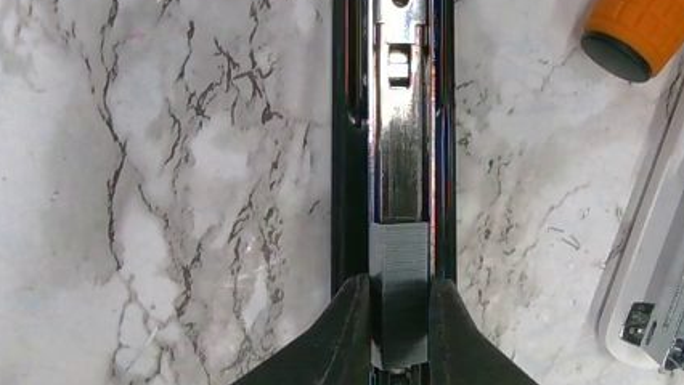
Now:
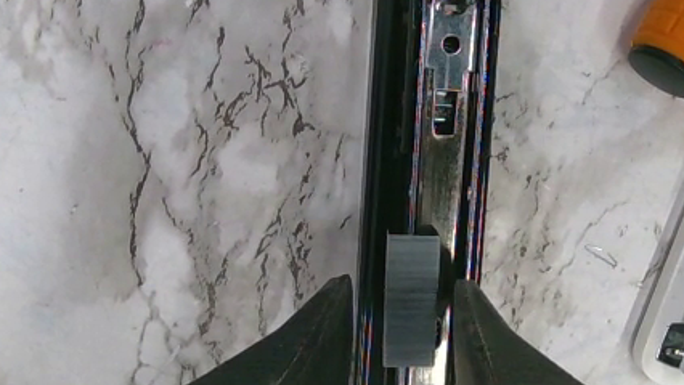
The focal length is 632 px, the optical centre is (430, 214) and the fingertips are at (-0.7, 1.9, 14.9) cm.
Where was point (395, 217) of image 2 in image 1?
[356, 198]
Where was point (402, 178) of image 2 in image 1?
[362, 151]
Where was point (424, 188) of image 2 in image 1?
[383, 157]
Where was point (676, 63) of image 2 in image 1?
[624, 48]
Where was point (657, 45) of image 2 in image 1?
[605, 31]
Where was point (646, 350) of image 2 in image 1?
[609, 330]
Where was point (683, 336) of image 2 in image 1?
[645, 315]
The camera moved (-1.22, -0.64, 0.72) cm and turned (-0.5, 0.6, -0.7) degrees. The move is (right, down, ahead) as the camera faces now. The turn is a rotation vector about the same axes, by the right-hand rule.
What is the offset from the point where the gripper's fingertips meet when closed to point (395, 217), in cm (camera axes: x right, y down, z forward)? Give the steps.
Same point in image 1: (356, 198)
Lens distortion: small
Without the rotation = (356, 198) rotated by (0.5, -0.6, 0.7) degrees = (349, 192)
Disparity in x = 349 - 395 = -46 px
Pixels from centre = 349 - 430 = -81 px
Depth = (focal length * move right - pixels from centre * move ahead) / disparity = (632 * (-1.22) - (-81) * 0.72) / (-46) = (-771.04 - (-58.32)) / (-46) = -712.72 / (-46) = 15.5 cm
Right of the camera = (x - centre x) * depth / focal length = (395 - 430) * 15.5 / 632 = -0.9 cm
Down from the camera = (y - centre y) * depth / focal length = (217 - 214) * 15.5 / 632 = 0.1 cm
From the fingertips = (right, down, depth) - fingertips = (-0.9, 0.1, 15.5) - (-0.7, 1.9, 14.9) = (-0.2, -1.8, 0.6) cm
Would closing now pinch that exact spot? no
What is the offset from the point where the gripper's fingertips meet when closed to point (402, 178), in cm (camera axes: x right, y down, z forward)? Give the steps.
Same point in image 1: (362, 151)
Lens distortion: small
Without the rotation = (362, 151) rotated by (0.5, -0.6, 0.7) degrees = (356, 144)
Disparity in x = 356 - 402 = -46 px
Pixels from centre = 356 - 430 = -74 px
Depth = (focal length * move right - pixels from centre * move ahead) / disparity = (632 * (-1.22) - (-74) * 0.72) / (-46) = (-771.04 - (-53.28)) / (-46) = -717.76 / (-46) = 15.6 cm
Right of the camera = (x - centre x) * depth / focal length = (402 - 430) * 15.6 / 632 = -0.7 cm
Down from the camera = (y - centre y) * depth / focal length = (178 - 214) * 15.6 / 632 = -0.9 cm
From the fingertips = (right, down, depth) - fingertips = (-0.7, -0.9, 15.6) - (-0.7, 1.9, 14.9) = (0.0, -2.8, 0.7) cm
Would closing now pinch that exact spot? no
